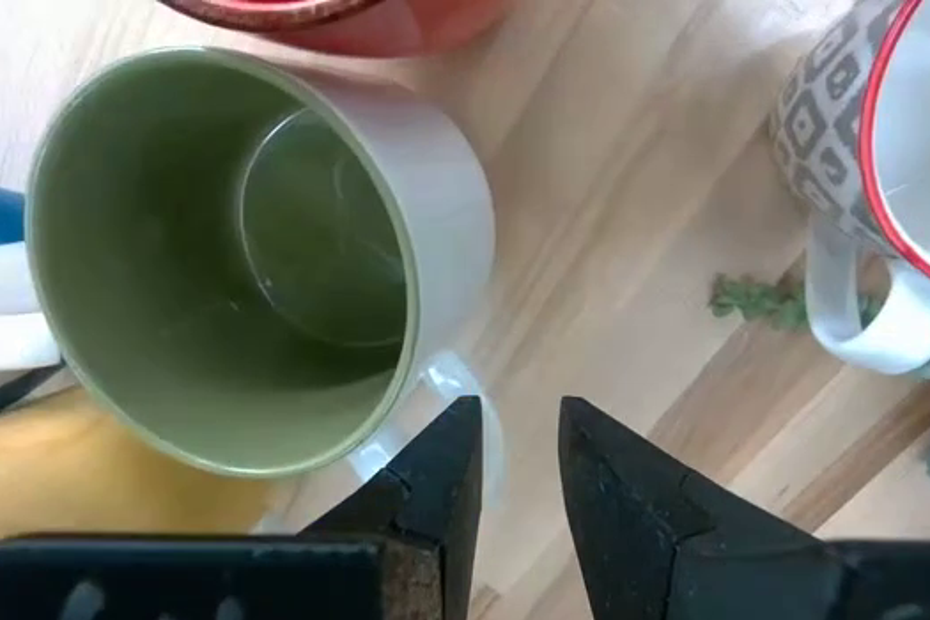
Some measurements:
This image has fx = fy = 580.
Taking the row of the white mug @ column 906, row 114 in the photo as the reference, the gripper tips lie below it.
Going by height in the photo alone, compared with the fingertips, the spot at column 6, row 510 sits lower.
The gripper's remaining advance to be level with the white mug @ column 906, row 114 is 12.0 centimeters.
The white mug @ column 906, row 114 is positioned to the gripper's right.
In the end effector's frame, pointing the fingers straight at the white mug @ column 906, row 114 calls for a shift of 14.3 centimeters right and 5.7 centimeters up.
